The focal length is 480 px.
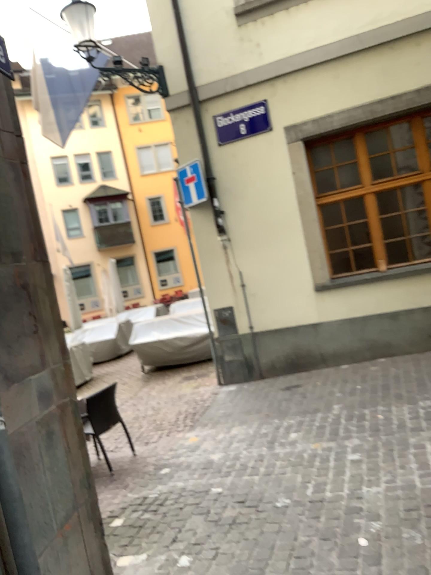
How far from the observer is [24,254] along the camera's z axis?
7.72 feet

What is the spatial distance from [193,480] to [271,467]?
653 mm

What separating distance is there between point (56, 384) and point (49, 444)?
29 cm

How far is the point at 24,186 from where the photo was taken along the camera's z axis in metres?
2.43

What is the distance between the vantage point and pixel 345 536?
266cm

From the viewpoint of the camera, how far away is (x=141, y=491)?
399 centimetres

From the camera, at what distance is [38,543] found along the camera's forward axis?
203 centimetres

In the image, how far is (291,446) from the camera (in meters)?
4.14

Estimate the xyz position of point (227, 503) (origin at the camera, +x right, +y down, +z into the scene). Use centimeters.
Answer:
(7, 152, 338)

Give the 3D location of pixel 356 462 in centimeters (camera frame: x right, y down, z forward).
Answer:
(103, 129, 354)

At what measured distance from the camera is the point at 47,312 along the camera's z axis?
245 centimetres

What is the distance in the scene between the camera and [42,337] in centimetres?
237

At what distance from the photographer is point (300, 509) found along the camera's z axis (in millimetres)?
3049

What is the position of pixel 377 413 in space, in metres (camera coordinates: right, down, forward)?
(1.47, 1.17, 4.44)
